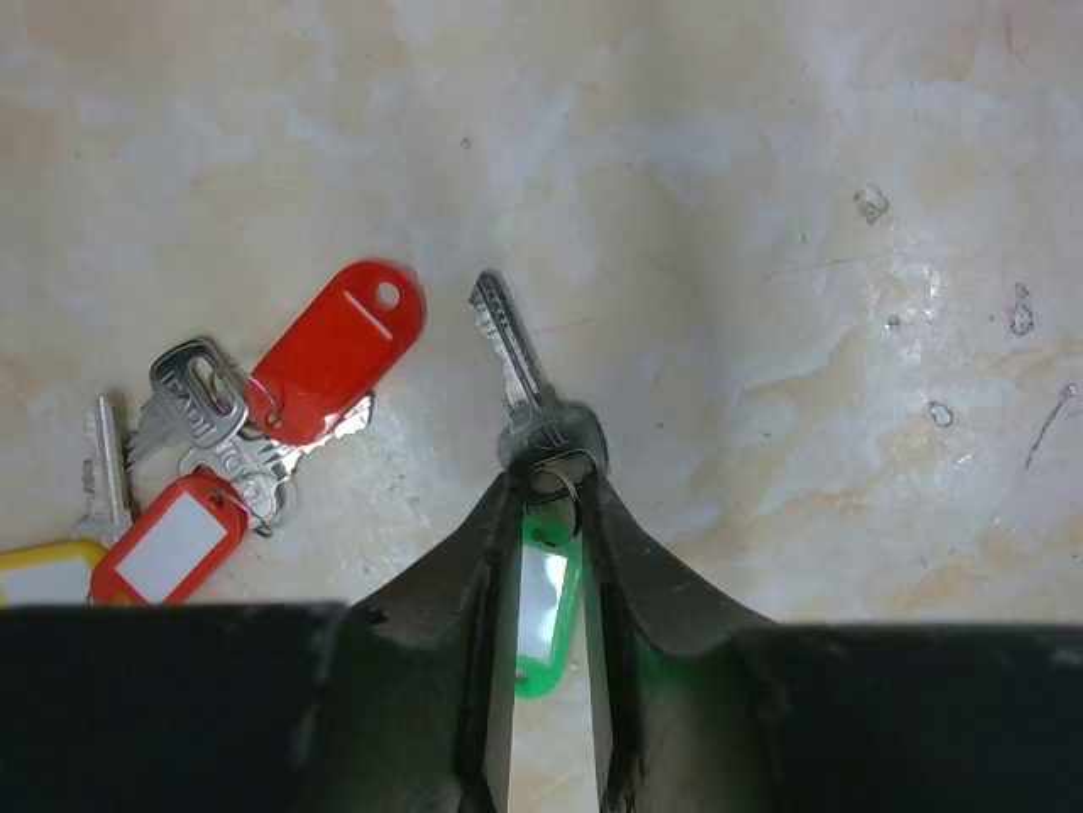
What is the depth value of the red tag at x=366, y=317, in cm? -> Depth: 14.5 centimetres.
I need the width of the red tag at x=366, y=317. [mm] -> roughly 22 millimetres
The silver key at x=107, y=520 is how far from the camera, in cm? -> Depth: 16.4 centimetres.
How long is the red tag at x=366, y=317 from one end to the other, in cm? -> That's around 5.0 centimetres.
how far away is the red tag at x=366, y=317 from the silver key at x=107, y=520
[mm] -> Estimated: 87 millimetres.
